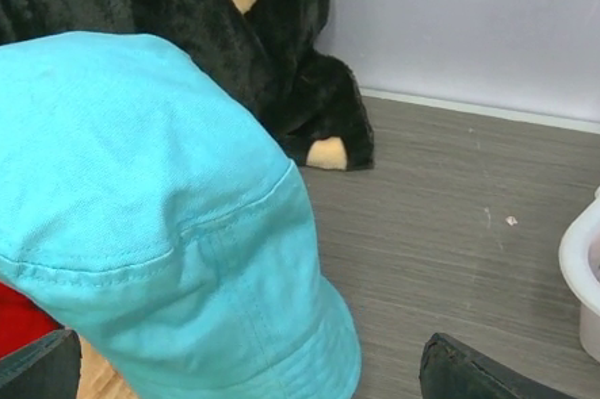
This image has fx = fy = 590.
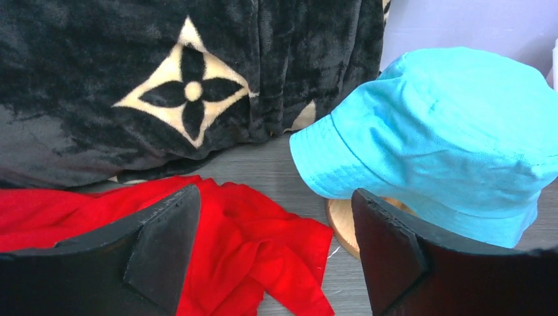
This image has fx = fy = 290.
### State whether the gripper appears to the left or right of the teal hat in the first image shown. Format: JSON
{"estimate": "right"}

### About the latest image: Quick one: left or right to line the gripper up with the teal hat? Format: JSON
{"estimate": "right"}

